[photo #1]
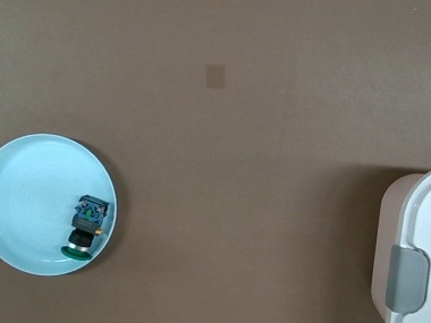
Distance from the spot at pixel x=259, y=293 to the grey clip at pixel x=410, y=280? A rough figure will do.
0.22 m
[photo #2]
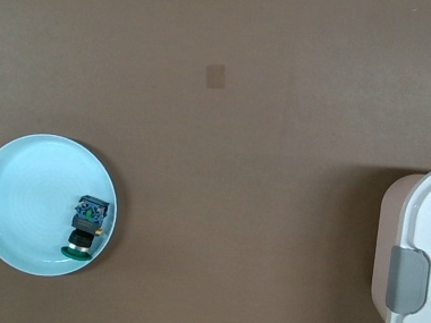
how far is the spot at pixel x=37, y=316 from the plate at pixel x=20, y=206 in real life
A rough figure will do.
0.15 m
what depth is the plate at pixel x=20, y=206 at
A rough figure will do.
0.58 m
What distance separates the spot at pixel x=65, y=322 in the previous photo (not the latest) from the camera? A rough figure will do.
0.59 m
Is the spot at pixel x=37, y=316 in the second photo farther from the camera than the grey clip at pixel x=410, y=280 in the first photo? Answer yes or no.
yes
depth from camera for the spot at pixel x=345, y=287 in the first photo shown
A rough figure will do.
0.58 m
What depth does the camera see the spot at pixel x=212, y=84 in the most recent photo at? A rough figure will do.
0.57 m
